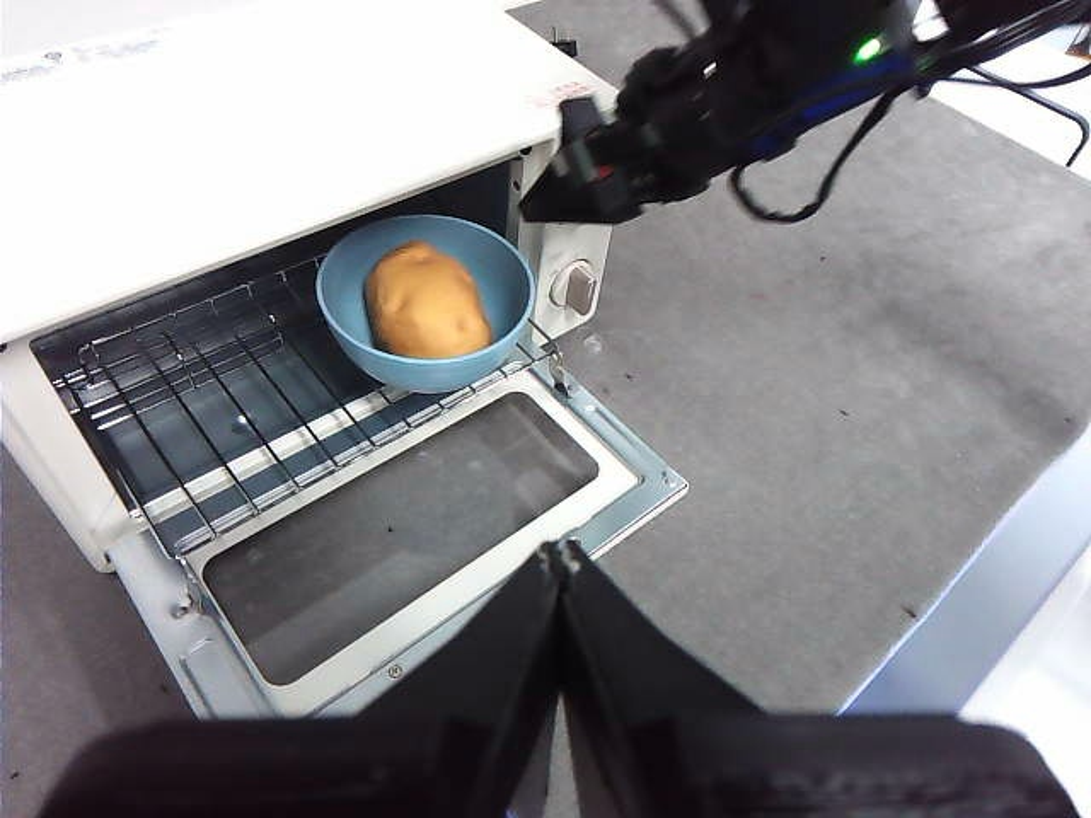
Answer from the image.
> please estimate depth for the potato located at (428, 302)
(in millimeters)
about 442 mm
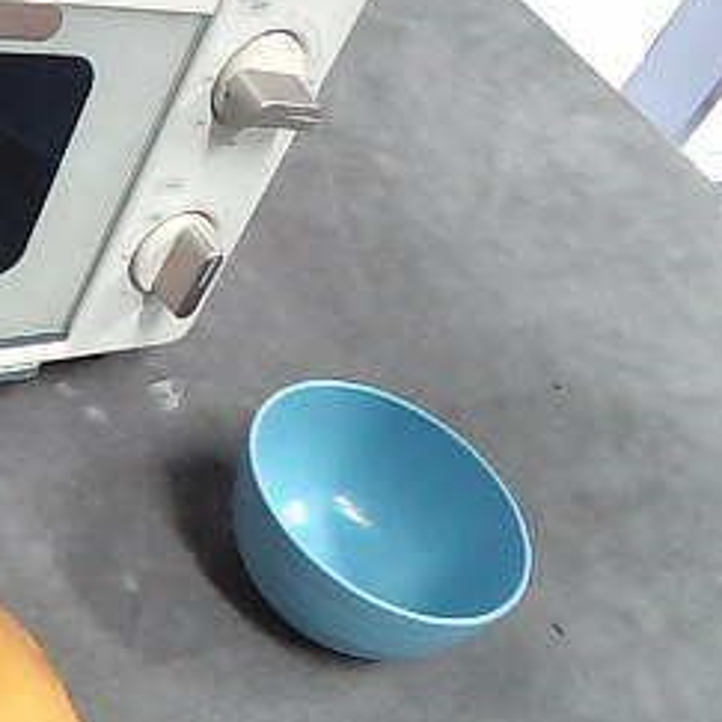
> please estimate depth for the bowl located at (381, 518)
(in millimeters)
about 556 mm
